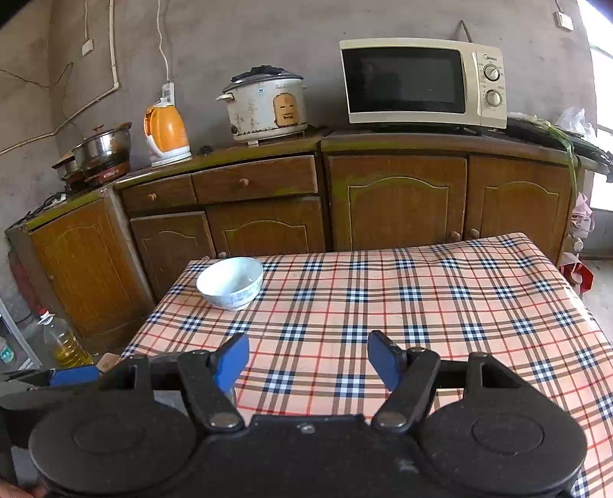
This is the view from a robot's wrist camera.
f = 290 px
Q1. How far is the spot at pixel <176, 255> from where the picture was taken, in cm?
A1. It's 95.9 centimeters away.

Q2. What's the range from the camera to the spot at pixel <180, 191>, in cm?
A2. The depth is 81.1 centimeters.

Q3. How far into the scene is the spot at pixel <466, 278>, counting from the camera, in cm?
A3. The depth is 51.6 centimeters.

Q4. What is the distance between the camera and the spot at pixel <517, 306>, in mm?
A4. Depth: 422 millimeters.

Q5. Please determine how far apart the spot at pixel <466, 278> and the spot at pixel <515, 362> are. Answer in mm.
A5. 224 millimeters or so.

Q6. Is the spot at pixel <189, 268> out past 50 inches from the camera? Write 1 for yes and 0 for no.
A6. 0

